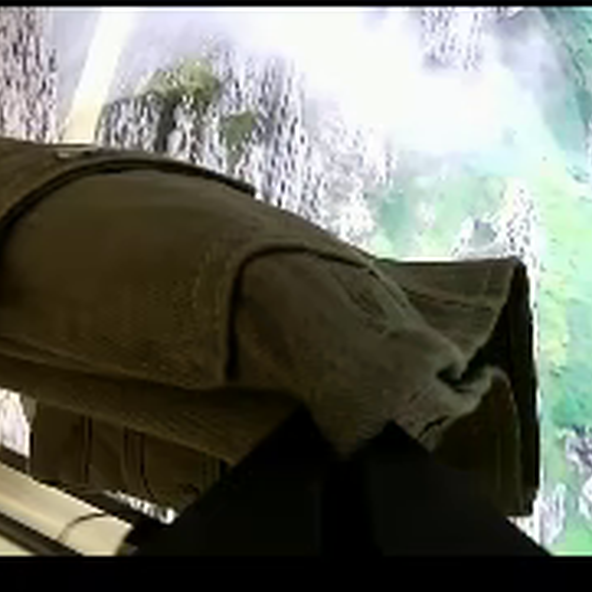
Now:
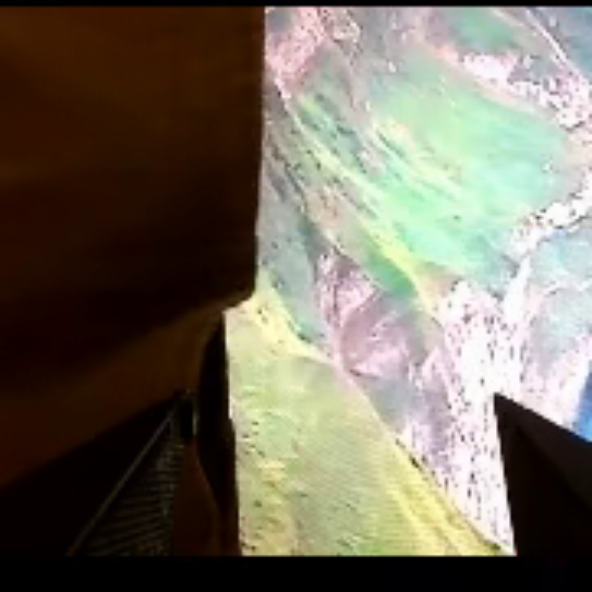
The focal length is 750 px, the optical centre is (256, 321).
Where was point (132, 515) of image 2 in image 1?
on the gripper
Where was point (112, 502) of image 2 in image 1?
on the gripper
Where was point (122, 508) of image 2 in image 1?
on the gripper
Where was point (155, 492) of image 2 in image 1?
on the gripper
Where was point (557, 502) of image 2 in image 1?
on the gripper
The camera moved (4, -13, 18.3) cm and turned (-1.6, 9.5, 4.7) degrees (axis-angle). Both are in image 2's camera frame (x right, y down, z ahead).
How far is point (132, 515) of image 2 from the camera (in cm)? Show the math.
Match in image 1: it moves with the camera, so can't triangulate
Depth by eye ≈ 13.2 cm
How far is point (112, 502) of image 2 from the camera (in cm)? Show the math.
Match in image 1: it moves with the camera, so can't triangulate
Depth by eye ≈ 12.2 cm
